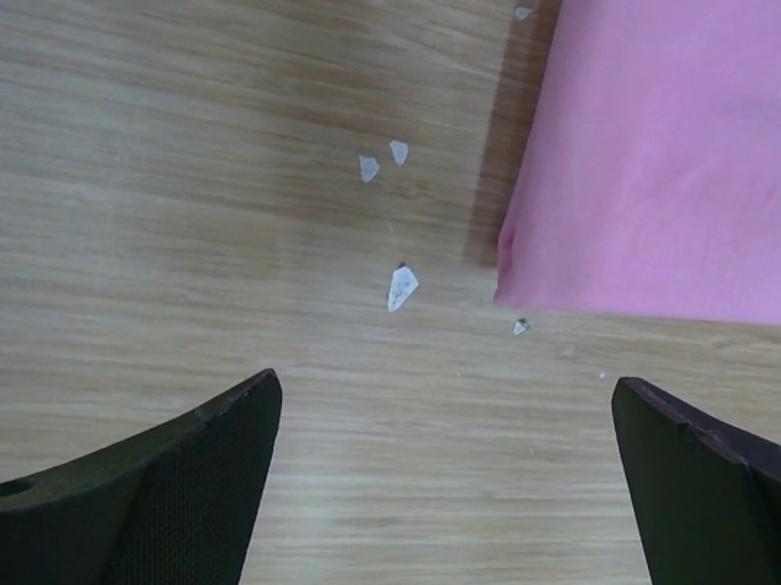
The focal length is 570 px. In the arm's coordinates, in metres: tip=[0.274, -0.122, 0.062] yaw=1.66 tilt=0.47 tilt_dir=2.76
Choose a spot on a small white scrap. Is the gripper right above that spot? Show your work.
Small white scrap: pixel (402, 286)
Where the gripper would land: (418, 306)
Gap right in the image ≈ -0.005 m
Gap up in the image ≈ 0.009 m
Image right, in the arm's axes = (cos(yaw), sin(yaw)) = (cos(1.66), sin(1.66)) = (-0.089, 0.996)
Image up, in the arm's axes = (-sin(yaw), cos(yaw)) = (-0.996, -0.089)
Move = gap right × image right + gap up × image up = -0.005 × (-0.089, 0.996) + 0.009 × (-0.996, -0.089) = (-0.009, -0.006) m
Goal = tip + move = (0.274, -0.122) + (-0.009, -0.006) = (0.265, -0.128) m
Length of the move = √((-0.009)² + (-0.006)²) = 0.011 m
Lined up (within 0.02 m)? 0.011 < 0.02, so yes
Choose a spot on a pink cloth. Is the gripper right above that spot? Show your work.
Pink cloth: pixel (725, 166)
Where the gripper would land: (418, 306)
Gap right in the image ≈ 0.091 m
Gap up in the image ≈ 0.048 m
Image right, in the arm's axes = (cos(yaw), sin(yaw)) = (cos(1.66), sin(1.66)) = (-0.089, 0.996)
Image up, in the arm's axes = (-sin(yaw), cos(yaw)) = (-0.996, -0.089)
Move = gap right × image right + gap up × image up = 0.091 × (-0.089, 0.996) + 0.048 × (-0.996, -0.089) = (-0.056, 0.086) m
Goal = tip + move = (0.274, -0.122) + (-0.056, 0.086) = (0.218, -0.036) m
Length of the move = √((-0.056)² + 0.086²) = 0.103 m
Lined up (within 0.02 m)? 0.103 ≥ 0.02, so no
